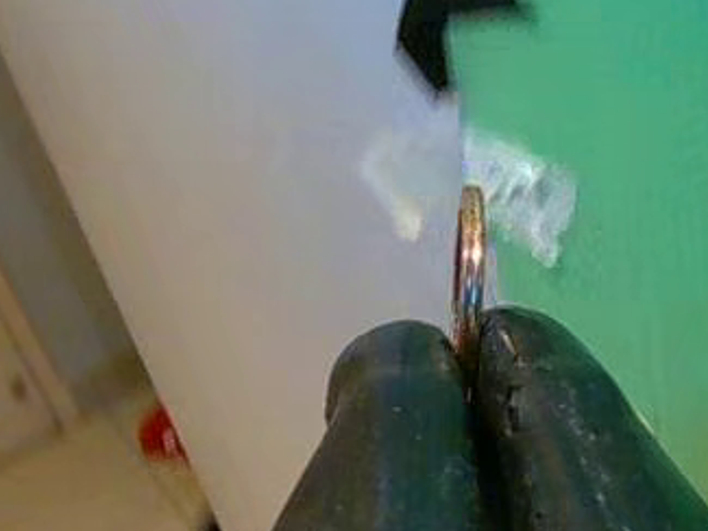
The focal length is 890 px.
Input: Depth of the surface at (432, 155) from the viewer?
Output: Close to 8.2 inches.
Input: What distance is the surface at (552, 159) from the camera at?
Output: Looks like 6.6 inches.
Input: Estimate the distance that separates the surface at (286, 521) and the surface at (445, 436).
Output: About 0.6 inches, straight-line.
Input: The surface at (340, 521) is how far from the camera?
Output: Close to 2.5 inches.
Input: Estimate how far the surface at (340, 521) lies from the surface at (432, 442) in the physical scene.
Output: It's about 0.4 inches.
Input: Distance of the surface at (432, 442) from the lens?
Output: 2.7 inches, roughly.
